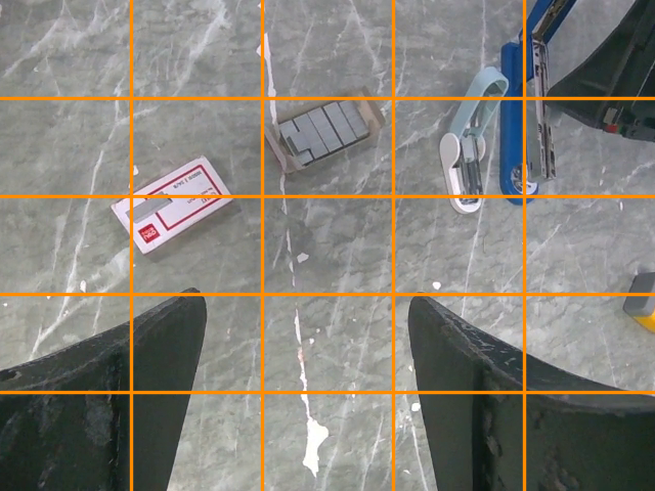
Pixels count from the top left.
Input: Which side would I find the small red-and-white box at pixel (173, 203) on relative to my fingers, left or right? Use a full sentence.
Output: Relative to the gripper, the small red-and-white box at pixel (173, 203) is on the left.
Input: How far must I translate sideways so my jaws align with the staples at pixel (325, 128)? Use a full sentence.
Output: Seen from the wrist camera, the staples at pixel (325, 128) are offset from the fingertips by 0.006 m right.
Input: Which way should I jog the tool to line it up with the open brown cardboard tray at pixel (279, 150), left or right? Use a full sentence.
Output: The open brown cardboard tray at pixel (279, 150) is positioned to the gripper's left.
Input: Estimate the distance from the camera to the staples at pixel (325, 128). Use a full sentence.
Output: Measured from the camera, the staples at pixel (325, 128) are 0.339 m away.
